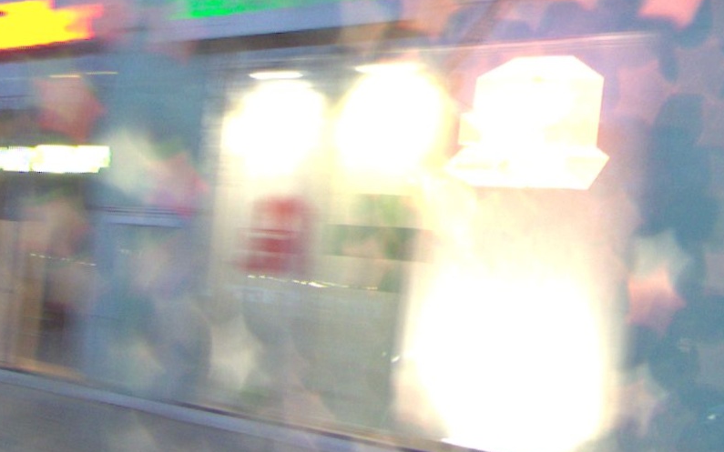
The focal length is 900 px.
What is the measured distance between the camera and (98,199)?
462 inches

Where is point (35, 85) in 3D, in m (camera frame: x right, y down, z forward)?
(-4.50, -1.83, 12.92)

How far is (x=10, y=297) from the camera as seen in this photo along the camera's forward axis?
1250 cm

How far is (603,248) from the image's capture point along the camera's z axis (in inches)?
317

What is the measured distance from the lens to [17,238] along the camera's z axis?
12.6 metres

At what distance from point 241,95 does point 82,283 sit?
266 inches

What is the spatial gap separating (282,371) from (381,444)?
53.7 inches

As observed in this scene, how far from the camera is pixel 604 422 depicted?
773 cm

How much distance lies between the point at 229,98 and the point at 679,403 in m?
4.40

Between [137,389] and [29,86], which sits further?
[29,86]

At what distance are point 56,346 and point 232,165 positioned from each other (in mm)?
13713

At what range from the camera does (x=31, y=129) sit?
12.8 m

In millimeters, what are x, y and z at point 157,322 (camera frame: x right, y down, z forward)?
(-2496, 1139, 10956)

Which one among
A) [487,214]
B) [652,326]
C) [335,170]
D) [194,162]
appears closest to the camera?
[335,170]

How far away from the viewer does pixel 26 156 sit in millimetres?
12743

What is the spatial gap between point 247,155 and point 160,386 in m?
5.77

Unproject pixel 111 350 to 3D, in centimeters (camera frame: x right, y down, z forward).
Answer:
(-316, 153, 1133)

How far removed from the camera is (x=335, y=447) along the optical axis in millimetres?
9196

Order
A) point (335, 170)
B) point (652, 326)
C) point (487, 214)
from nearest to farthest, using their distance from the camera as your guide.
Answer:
1. point (335, 170)
2. point (652, 326)
3. point (487, 214)

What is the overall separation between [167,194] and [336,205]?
645 centimetres

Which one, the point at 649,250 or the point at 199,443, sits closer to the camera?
the point at 649,250

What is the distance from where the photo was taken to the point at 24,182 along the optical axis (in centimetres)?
1267

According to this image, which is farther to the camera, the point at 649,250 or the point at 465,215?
the point at 465,215
